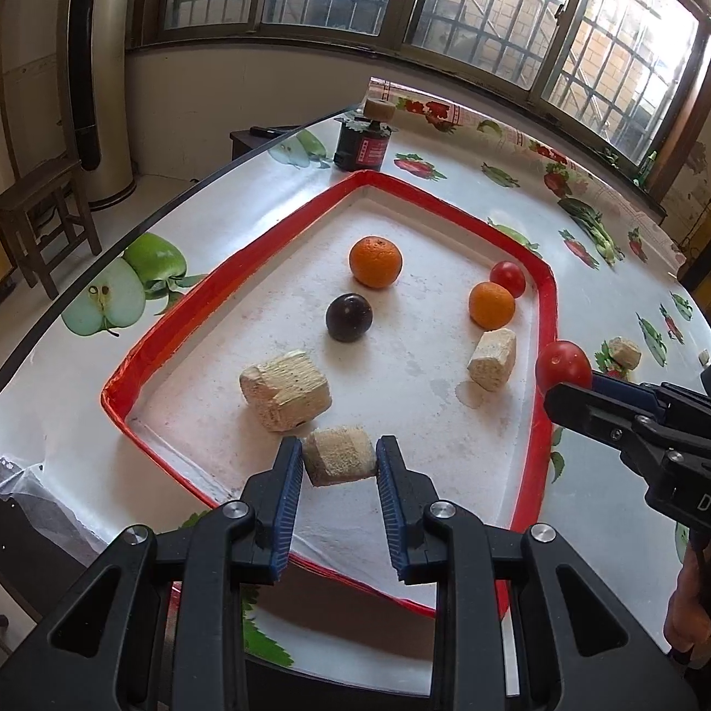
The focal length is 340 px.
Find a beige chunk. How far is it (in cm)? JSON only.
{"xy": [286, 391], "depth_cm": 14.0}
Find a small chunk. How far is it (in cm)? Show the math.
Location: (337, 455)
Endpoints: (334, 428), (343, 482)
Span in the image = √((343 − 334)² + (482 − 428)²) = 55 px
True span ≈ 1.9 cm
Distance from the camera = focal length × true span ÷ span in the image = 340 × 1.9 ÷ 55 = 11.7 cm
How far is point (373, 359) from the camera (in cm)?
19.7
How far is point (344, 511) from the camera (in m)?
0.14
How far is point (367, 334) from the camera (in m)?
0.21
